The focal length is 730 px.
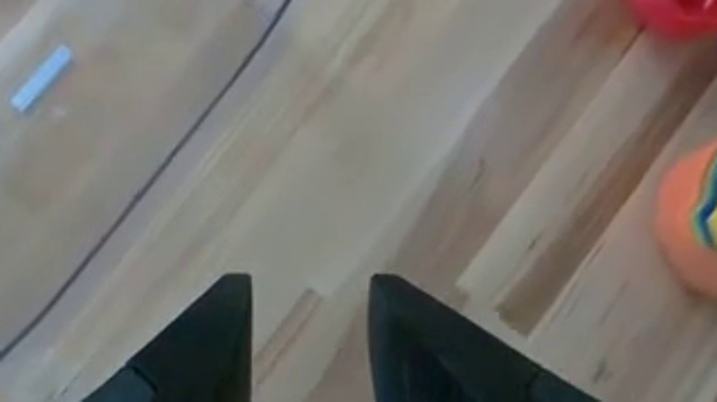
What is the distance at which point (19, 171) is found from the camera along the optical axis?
36.0cm

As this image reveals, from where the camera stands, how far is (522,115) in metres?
0.40

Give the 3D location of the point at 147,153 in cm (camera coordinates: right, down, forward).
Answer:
(-11.1, -2.5, 37.0)

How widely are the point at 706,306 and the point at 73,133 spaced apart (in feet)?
1.10

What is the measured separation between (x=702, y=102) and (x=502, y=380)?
0.38m

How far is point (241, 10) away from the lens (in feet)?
1.27

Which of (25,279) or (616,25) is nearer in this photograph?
(25,279)

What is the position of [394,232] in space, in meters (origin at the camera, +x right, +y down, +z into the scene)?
(0.017, 0.016, 0.379)

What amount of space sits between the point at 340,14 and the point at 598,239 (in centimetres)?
17.8

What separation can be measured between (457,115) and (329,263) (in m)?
0.10

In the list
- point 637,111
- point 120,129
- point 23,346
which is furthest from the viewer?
point 637,111

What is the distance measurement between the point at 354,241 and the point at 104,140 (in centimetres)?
14.0

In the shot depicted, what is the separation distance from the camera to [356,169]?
0.38 m

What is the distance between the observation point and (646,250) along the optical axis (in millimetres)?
393

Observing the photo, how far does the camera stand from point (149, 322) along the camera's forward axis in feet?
1.17

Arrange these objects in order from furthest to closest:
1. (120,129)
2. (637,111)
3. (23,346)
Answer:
(637,111), (120,129), (23,346)

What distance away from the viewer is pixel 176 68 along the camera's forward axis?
1.243 ft

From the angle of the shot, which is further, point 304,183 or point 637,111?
point 637,111

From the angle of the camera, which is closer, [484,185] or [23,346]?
[23,346]

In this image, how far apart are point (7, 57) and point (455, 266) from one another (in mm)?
261

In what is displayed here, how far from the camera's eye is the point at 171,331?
3.28 inches

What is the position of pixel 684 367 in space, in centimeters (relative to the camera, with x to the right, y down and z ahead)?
(15.8, 8.2, 38.6)

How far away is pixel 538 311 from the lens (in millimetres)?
381
